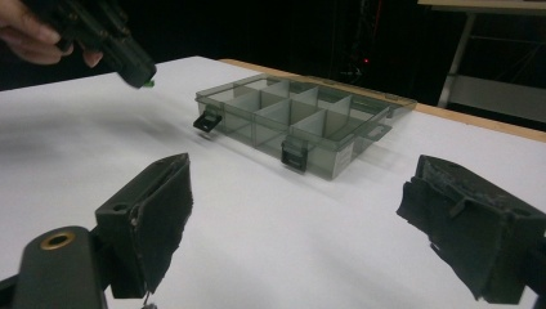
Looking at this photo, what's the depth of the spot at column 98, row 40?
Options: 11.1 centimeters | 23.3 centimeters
23.3 centimeters
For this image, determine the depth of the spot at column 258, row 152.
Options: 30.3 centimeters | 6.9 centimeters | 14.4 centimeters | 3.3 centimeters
30.3 centimeters
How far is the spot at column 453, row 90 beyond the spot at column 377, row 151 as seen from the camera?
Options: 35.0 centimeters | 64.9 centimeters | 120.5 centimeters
120.5 centimeters
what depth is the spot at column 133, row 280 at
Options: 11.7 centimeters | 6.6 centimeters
6.6 centimeters
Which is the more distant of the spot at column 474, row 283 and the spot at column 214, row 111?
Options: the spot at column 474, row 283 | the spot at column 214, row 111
the spot at column 214, row 111
